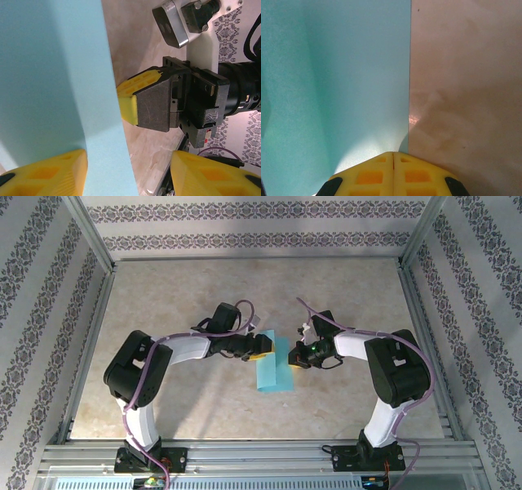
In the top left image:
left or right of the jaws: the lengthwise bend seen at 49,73 left
